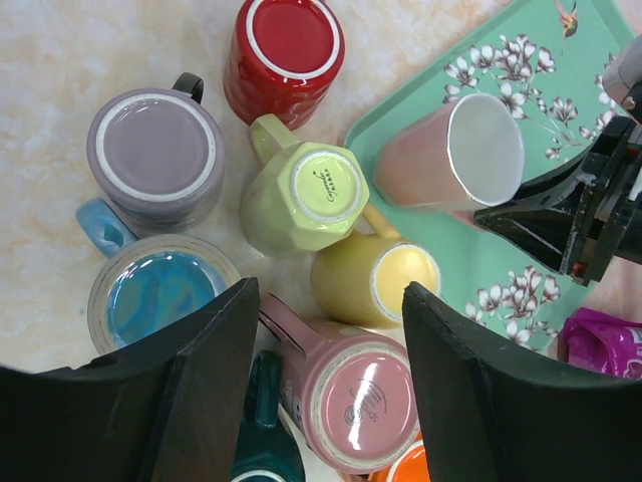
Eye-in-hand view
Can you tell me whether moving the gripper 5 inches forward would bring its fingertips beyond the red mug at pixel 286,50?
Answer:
No
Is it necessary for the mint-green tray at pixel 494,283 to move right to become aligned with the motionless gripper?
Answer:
No
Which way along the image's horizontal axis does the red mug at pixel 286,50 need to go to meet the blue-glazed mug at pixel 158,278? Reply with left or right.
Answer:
Left
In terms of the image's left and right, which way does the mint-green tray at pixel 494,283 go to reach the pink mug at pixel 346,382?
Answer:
Left
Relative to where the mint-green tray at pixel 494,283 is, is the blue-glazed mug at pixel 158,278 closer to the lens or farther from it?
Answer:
Closer
